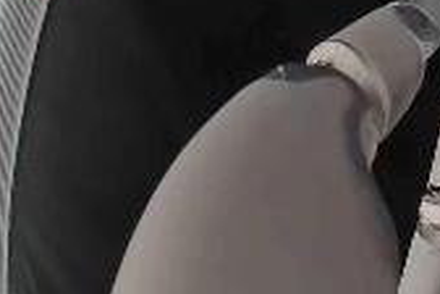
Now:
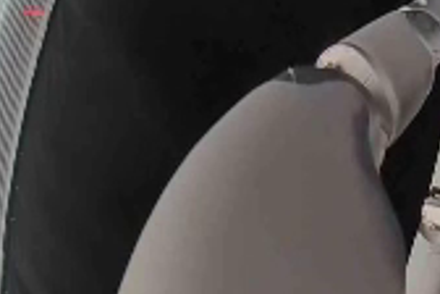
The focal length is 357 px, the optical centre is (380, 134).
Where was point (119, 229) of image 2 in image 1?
[126, 193]
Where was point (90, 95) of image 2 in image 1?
[96, 62]
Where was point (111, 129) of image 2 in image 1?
[117, 94]
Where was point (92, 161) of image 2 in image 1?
[99, 127]
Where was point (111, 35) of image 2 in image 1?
[117, 1]
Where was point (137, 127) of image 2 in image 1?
[143, 91]
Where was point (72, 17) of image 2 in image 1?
out of view
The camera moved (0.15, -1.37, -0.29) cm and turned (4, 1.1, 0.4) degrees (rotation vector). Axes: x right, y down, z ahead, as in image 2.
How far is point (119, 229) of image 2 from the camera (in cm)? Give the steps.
Same point in image 1: (126, 193)
Lens distortion: too large to triangulate
Estimated depth ≈ 69.9 cm
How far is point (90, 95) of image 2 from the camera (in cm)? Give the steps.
Same point in image 1: (96, 62)
Lens distortion: too large to triangulate
Estimated depth ≈ 80.4 cm
